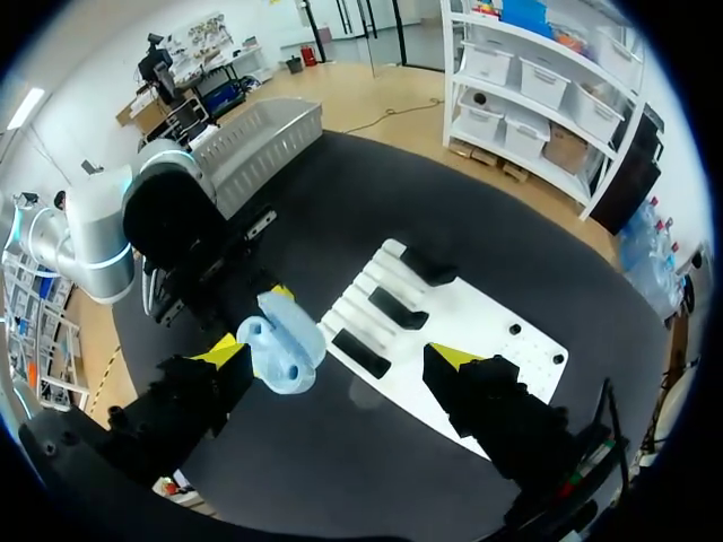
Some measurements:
<question>By what amount is the surface at (551, 236) deeper than the surface at (208, 356) in millimetres? No need to be exact. Return JSON.</question>
<answer>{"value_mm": 185}</answer>
<question>Checking: how far is the surface at (426, 280) from my camera right now in millimetres? No need to be exact. Return JSON.</question>
<answer>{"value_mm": 256}</answer>
<question>ok so the surface at (334, 445) and the surface at (190, 111), which one is further away from the camera in this shot
Return JSON.</question>
<answer>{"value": "surface at (190, 111)"}</answer>
<question>The surface at (401, 197) — depth in millimetres? No need to be exact. Return JSON.</question>
<answer>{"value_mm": 347}</answer>
<question>Could you estimate how far the surface at (449, 297) is from the camera in millimetres? No need to be exact. Return JSON.</question>
<answer>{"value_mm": 257}</answer>
<question>Please give distance of the surface at (449, 297) from the surface at (551, 236). Measure in millimetres. No need to be exact. Return JSON.</question>
<answer>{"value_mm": 212}</answer>
